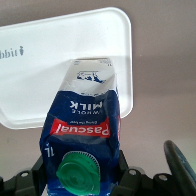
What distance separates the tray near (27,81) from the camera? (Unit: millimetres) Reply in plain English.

Along the camera's viewing axis, the tray near (27,81) is 310 millimetres out.

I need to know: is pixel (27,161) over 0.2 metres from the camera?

Yes.

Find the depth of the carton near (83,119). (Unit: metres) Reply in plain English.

Measured from the camera, the carton near (83,119) is 0.146 metres away.

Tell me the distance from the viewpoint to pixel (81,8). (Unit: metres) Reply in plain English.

The range from the camera to pixel (81,8) is 0.247 metres.

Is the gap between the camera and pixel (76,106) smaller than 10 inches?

Yes.

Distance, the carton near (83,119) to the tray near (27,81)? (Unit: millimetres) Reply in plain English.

The Euclidean distance from the carton near (83,119) to the tray near (27,81) measures 215 millimetres.

